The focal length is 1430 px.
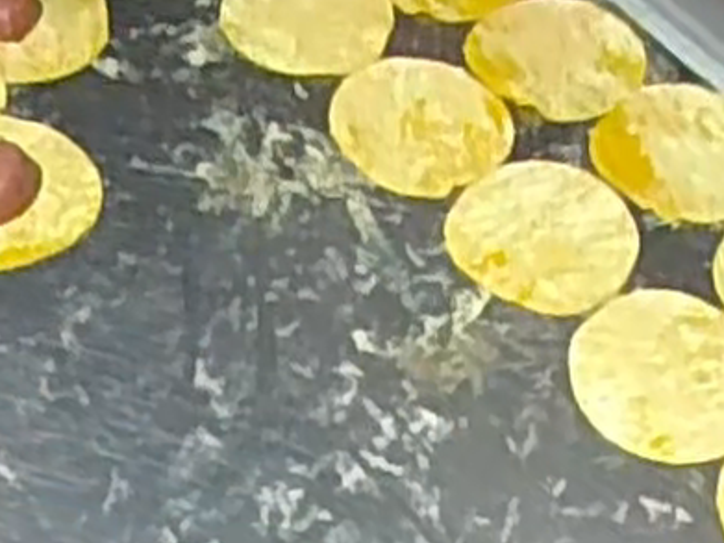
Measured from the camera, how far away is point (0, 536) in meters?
0.535

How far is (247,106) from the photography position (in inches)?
26.81

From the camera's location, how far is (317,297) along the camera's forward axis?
61.8 centimetres

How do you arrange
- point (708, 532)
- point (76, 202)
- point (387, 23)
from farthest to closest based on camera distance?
point (387, 23)
point (76, 202)
point (708, 532)

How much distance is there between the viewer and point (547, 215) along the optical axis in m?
0.655

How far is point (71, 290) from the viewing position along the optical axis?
60.4 cm

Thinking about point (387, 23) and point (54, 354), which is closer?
point (54, 354)

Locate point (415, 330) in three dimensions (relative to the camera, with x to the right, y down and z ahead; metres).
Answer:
(0.023, 0.025, 0.613)

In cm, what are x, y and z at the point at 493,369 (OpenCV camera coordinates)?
(5.5, 4.1, 60.5)

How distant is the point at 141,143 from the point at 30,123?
0.172ft

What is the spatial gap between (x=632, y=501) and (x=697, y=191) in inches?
6.73

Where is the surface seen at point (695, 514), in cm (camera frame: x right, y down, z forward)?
(13.2, 9.6, 57.3)

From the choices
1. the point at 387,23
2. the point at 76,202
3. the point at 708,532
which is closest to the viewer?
the point at 708,532

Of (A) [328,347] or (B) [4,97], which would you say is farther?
(B) [4,97]

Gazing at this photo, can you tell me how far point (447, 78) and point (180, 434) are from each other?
0.236 meters

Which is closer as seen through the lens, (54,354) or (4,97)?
(54,354)

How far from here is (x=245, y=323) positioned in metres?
0.606

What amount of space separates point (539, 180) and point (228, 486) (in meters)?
0.214

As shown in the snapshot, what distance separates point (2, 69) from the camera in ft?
2.226

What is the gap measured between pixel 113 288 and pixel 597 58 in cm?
27.0

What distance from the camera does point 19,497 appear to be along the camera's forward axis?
546mm

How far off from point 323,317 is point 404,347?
1.47 inches

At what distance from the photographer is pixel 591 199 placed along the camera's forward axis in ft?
2.181
